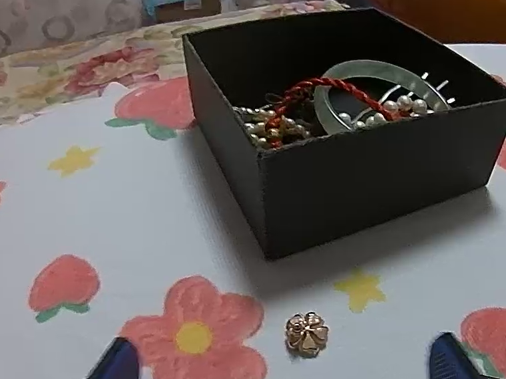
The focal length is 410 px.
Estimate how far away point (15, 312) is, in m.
0.15
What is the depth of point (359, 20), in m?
0.24
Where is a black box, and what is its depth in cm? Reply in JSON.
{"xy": [309, 193], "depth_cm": 14.9}
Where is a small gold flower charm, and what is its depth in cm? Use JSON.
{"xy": [305, 331], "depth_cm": 14.4}
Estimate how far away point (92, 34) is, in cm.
168.9
